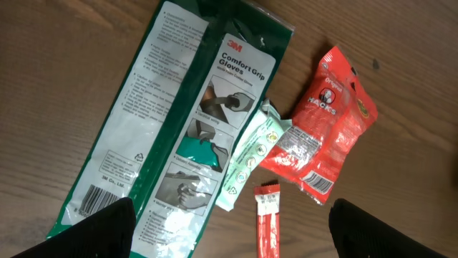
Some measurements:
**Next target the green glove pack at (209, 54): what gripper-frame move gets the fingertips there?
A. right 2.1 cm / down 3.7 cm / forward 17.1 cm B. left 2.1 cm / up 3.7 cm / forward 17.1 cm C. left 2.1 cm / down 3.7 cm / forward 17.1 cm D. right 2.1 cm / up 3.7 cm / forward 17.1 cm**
B

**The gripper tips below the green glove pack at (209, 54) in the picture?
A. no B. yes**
B

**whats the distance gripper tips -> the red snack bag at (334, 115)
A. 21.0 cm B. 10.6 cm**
A

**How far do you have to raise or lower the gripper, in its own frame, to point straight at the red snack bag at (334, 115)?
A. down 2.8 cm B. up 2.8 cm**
A

